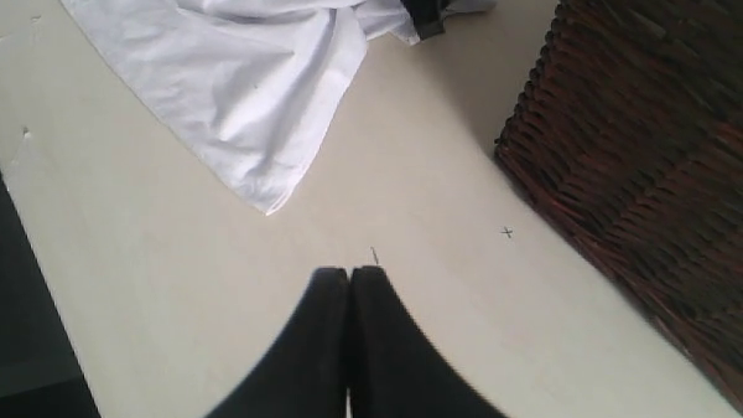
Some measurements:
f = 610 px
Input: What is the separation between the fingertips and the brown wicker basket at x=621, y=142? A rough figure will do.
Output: roughly 29 centimeters
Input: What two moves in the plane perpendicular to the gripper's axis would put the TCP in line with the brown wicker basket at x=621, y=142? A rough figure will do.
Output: 16 centimeters right, 5 centimeters down
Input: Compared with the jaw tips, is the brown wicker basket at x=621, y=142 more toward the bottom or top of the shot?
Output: top
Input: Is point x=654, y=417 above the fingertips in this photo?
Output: no
